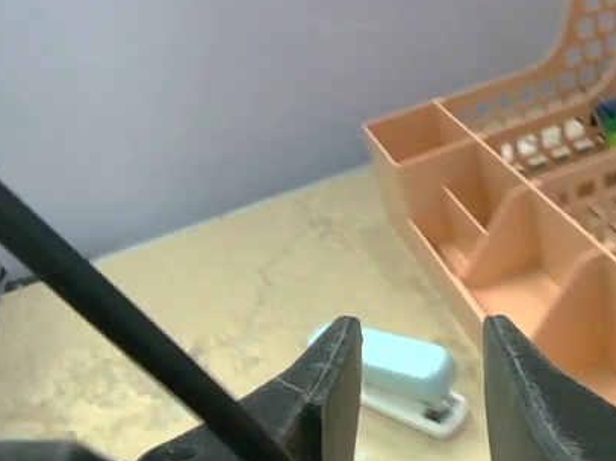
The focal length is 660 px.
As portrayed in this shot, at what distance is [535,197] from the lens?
0.39 meters

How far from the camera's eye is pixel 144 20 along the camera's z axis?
2.039ft

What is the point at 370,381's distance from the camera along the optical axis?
378 mm

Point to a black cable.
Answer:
(76, 272)

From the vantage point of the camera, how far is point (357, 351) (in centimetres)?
13.9

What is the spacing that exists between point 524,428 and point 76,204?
65.6 cm

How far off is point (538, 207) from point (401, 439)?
0.527ft

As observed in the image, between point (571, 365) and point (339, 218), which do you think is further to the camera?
point (339, 218)

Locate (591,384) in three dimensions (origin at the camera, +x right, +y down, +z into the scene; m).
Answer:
(0.163, 0.089, 0.354)

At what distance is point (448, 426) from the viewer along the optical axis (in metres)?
0.36

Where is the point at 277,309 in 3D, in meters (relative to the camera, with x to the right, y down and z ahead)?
(-0.021, 0.060, 0.511)

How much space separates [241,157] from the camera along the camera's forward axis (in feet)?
2.29

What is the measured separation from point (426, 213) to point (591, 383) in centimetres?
17.6

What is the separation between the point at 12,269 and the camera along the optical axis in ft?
2.31

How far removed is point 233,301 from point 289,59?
0.26m

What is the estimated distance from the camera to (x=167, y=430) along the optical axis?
0.44m

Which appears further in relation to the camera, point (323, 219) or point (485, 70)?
point (485, 70)

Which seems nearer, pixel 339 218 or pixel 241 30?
pixel 339 218
